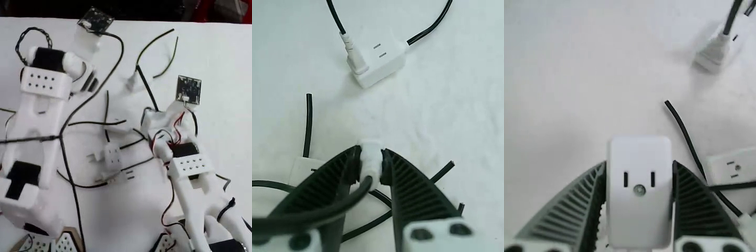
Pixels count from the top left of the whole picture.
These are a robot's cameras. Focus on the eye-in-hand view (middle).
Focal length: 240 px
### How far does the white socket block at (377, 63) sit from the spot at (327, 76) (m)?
0.063 meters.

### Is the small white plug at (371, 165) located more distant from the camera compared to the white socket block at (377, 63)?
No.

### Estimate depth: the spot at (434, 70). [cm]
20.8 centimeters.

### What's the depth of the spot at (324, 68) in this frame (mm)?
246 millimeters.

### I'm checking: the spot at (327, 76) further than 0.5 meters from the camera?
No.

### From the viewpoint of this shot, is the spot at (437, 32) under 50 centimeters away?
Yes.

